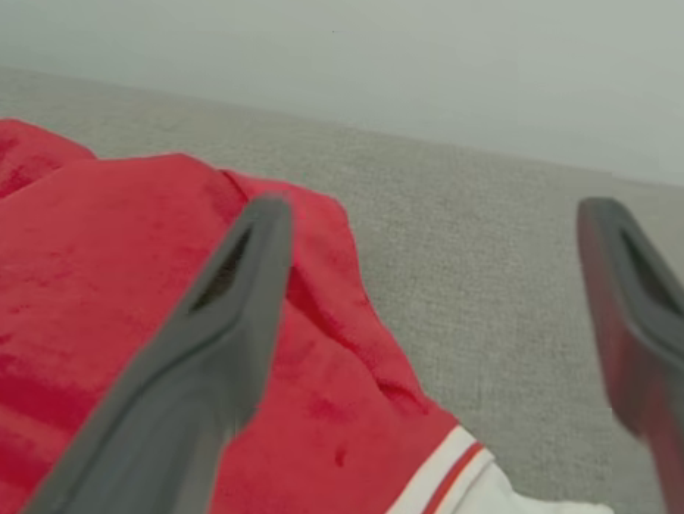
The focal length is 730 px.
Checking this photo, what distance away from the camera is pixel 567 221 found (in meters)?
0.397

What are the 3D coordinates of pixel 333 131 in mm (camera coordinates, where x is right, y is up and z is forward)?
(-6, 84, 479)

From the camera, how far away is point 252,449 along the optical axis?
0.245 metres

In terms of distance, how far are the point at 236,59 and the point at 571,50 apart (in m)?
0.297

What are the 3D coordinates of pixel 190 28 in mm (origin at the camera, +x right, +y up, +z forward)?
(-135, 205, 641)

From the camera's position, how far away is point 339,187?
15.83 inches

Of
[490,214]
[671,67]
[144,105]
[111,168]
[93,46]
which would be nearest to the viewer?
[111,168]

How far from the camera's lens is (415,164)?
0.443m

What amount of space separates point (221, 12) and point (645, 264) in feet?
1.960

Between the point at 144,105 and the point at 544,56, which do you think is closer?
the point at 144,105

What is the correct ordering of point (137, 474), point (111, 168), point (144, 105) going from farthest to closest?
point (144, 105) → point (111, 168) → point (137, 474)

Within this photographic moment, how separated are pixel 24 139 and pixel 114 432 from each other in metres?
0.259

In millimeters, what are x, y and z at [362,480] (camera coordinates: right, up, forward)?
(7, -71, 240)

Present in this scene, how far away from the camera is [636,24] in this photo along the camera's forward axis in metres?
0.553

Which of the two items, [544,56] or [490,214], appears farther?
[544,56]

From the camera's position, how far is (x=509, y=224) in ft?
1.269

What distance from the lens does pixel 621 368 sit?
0.083 m

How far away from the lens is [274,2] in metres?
0.610

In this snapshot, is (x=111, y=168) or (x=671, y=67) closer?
(x=111, y=168)

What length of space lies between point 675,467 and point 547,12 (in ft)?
1.831

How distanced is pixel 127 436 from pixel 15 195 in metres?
0.241

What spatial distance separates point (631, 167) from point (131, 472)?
0.625 m

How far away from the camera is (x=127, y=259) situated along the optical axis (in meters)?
0.271
